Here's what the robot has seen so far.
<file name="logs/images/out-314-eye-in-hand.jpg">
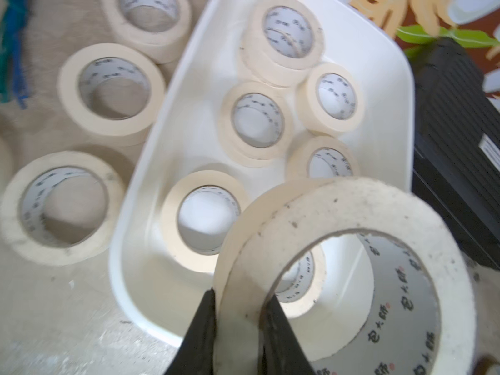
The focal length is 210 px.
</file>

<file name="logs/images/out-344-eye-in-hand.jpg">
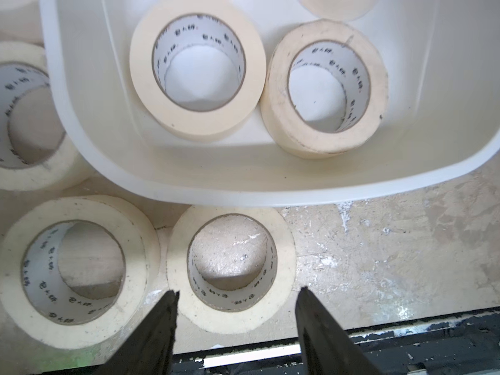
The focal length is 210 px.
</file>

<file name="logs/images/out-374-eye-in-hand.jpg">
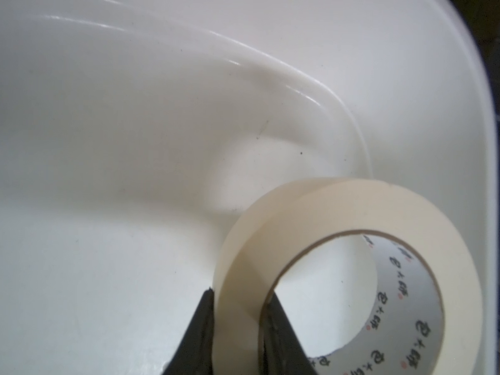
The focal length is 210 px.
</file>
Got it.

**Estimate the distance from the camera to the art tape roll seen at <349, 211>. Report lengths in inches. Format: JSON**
{"result_in": 3.3}

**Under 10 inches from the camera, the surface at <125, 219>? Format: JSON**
{"result": true}

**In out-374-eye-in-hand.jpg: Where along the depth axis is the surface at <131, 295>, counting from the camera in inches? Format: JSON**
{"result_in": 5.3}

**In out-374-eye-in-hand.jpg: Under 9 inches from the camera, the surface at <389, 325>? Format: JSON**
{"result": true}

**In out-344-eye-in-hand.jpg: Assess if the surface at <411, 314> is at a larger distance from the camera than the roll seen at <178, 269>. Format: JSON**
{"result": true}

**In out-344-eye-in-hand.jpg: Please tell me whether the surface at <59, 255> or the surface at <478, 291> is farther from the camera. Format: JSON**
{"result": "surface at <478, 291>"}

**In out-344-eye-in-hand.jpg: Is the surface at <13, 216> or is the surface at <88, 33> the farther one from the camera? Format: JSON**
{"result": "surface at <13, 216>"}

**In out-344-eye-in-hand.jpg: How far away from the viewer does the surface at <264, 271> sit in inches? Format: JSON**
{"result_in": 8.6}

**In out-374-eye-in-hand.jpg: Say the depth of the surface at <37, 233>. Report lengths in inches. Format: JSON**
{"result_in": 4.6}

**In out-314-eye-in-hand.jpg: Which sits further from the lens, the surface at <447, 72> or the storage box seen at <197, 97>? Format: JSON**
{"result": "surface at <447, 72>"}

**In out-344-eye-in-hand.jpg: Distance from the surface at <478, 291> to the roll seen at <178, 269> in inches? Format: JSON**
{"result_in": 13.6}

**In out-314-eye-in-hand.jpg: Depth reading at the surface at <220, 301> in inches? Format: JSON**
{"result_in": 2.9}

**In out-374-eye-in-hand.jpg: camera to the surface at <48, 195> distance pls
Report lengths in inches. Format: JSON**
{"result_in": 4.7}

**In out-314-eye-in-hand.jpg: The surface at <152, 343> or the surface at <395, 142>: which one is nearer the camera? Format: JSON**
{"result": "surface at <152, 343>"}

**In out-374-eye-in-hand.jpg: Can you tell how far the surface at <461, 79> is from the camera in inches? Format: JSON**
{"result_in": 5.0}

